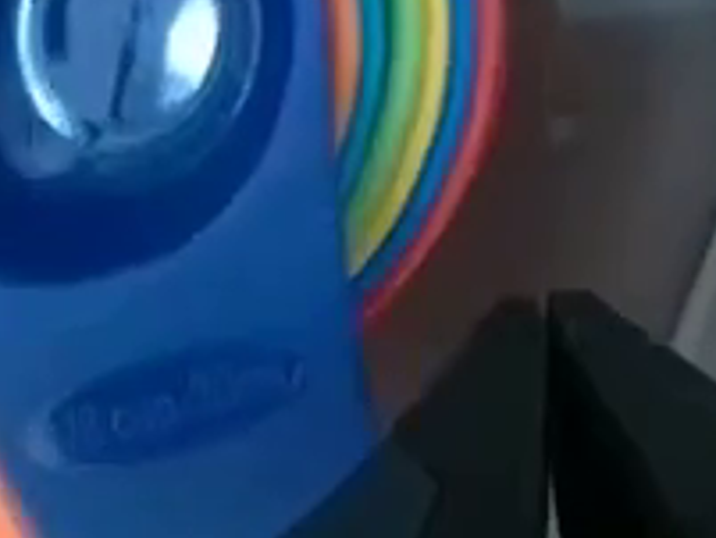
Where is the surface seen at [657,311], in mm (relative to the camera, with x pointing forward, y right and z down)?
(176, 46, 6)

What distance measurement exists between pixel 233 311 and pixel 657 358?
4.2cm

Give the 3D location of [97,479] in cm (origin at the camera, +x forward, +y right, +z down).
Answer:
(12.0, -2.6, 2.1)

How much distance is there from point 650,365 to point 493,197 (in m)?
0.094

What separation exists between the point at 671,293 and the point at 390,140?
78mm

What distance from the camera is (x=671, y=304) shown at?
6.91 inches

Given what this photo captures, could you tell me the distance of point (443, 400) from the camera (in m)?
0.082

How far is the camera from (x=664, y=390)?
0.083 metres

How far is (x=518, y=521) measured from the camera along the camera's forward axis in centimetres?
6.5

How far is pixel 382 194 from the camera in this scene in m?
0.116

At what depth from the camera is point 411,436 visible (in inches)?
3.01

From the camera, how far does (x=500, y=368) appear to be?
8.7cm

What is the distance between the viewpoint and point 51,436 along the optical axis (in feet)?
0.392

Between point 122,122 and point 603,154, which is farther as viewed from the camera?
point 603,154

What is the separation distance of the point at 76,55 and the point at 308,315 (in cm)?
3.7

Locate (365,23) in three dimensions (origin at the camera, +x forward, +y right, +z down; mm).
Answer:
(111, 1, -24)

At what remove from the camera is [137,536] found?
120 millimetres

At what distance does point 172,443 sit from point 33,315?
1.9cm

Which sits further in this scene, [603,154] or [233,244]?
[603,154]
